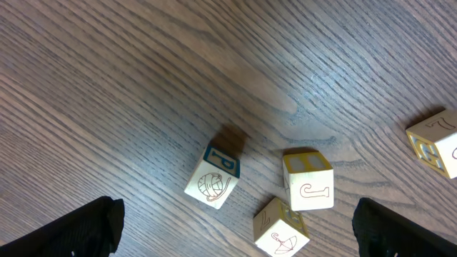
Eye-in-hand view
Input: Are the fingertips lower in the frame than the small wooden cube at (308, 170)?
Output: yes
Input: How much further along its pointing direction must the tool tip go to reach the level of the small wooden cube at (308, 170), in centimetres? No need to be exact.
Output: 6
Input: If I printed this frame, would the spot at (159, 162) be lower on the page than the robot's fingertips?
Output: no
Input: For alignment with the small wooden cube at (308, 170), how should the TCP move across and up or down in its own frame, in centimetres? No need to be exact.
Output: right: 5, down: 2
